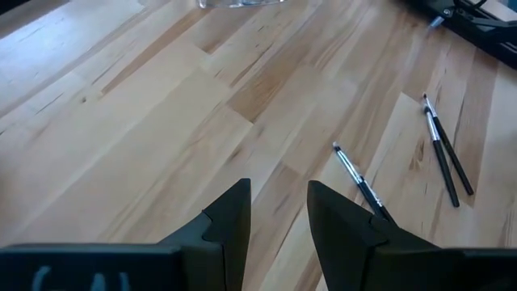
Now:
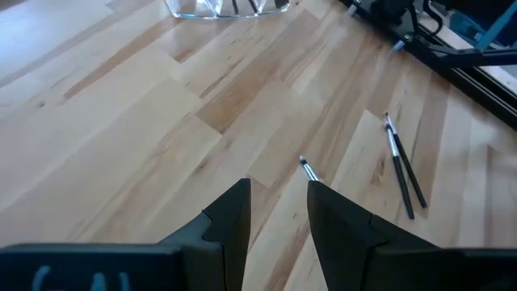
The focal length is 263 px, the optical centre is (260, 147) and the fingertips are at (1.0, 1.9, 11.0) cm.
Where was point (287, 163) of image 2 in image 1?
[320, 150]
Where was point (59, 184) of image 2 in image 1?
[101, 176]
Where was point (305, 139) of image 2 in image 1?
[339, 125]
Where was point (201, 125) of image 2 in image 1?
[232, 114]
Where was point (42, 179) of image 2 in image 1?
[86, 171]
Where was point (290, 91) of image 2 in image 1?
[321, 77]
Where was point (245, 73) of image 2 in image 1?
[274, 60]
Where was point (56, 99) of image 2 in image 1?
[96, 95]
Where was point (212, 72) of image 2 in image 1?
[241, 60]
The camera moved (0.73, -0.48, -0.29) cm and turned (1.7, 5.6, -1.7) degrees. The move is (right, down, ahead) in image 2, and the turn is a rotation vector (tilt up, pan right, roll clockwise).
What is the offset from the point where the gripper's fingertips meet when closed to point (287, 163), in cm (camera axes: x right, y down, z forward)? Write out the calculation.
Match in image 1: (320, 150)
Lens distortion: small
With the camera's turn undone = (320, 150) rotated by (-1.7, -5.6, 1.7) degrees = (293, 159)
Parallax in x = 293 − 287 = 6 px, too small to triangulate
Depth by eye ≈ 29.6 cm
Right of the camera = (x − centre x) × depth / focal length = (287 − 260) × 29.6 / 263 = 3.0 cm
Down from the camera = (y − centre y) × depth / focal length = (163 − 147) × 29.6 / 263 = 1.8 cm
From the fingertips = (right, down, depth) − fingertips = (3.0, 1.8, 29.6) − (1.0, 1.9, 11.0) = (2.0, -0.1, 18.6) cm
Is that point where the fingertips would close? no
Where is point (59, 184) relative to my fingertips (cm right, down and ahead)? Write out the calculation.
Match in image 1: (101, 176)
Lens distortion: small
With the camera's turn undone = (101, 176) rotated by (-1.7, -5.6, 1.7) degrees = (62, 181)
Parallax in x = 62 − 59 = 3 px, too small to triangulate
Depth by eye ≈ 21.5 cm
Right of the camera ≈ -16.7 cm
Down from the camera ≈ 3.1 cm
From the fingertips = (right, down, depth) − fingertips = (-16.7, 3.1, 21.5) − (1.0, 1.9, 11.0) = (-17.7, 1.2, 10.5) cm
Is that point where the fingertips would close? no
